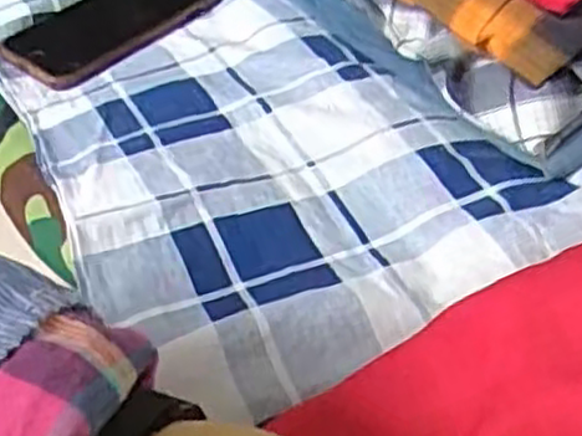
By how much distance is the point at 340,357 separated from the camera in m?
0.401

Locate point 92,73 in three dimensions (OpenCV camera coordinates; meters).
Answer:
(-0.139, -0.101, 0.597)

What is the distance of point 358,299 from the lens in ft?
1.379

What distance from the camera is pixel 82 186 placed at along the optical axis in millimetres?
484

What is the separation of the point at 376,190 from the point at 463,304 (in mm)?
114

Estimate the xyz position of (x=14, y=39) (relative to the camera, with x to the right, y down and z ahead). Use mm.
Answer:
(-205, -132, 626)

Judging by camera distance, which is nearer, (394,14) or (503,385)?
(503,385)

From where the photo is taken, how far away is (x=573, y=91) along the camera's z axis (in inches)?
19.10

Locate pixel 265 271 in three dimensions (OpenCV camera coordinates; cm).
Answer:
(-1.3, 2.7, 44.2)

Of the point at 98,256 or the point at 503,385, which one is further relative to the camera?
the point at 98,256

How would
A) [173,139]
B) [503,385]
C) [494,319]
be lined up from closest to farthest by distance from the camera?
1. [503,385]
2. [494,319]
3. [173,139]

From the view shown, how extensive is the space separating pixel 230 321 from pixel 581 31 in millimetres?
262

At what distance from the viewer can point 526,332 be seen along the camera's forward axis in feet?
1.142

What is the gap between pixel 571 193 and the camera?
0.468 m

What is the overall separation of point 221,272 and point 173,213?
0.048m

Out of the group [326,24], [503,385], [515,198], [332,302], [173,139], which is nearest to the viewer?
[503,385]

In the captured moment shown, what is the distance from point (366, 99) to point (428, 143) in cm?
5.8

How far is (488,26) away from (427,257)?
0.485 ft

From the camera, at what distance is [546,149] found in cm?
47.9

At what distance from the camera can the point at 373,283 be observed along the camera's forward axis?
434mm

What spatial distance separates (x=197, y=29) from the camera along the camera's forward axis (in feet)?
2.108

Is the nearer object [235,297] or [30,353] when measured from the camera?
[30,353]
